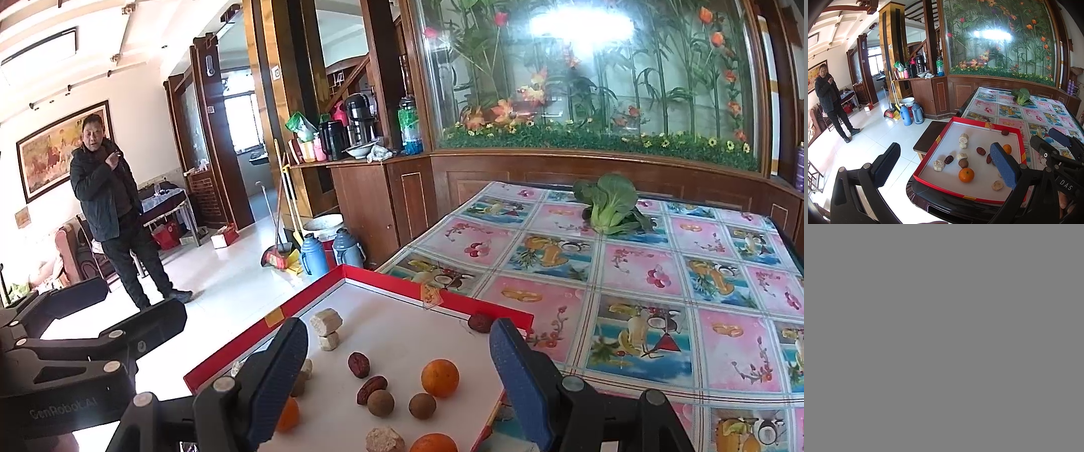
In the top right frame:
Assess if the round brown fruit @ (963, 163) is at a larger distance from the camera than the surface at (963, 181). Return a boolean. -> True
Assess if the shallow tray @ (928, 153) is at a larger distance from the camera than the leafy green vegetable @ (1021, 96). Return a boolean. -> False
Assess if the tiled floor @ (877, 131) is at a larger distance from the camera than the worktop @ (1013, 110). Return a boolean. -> True
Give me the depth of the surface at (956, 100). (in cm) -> 166.8 centimeters.
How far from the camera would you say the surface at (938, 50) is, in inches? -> About 59.2 inches.
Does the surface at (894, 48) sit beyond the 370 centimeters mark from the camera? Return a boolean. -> False
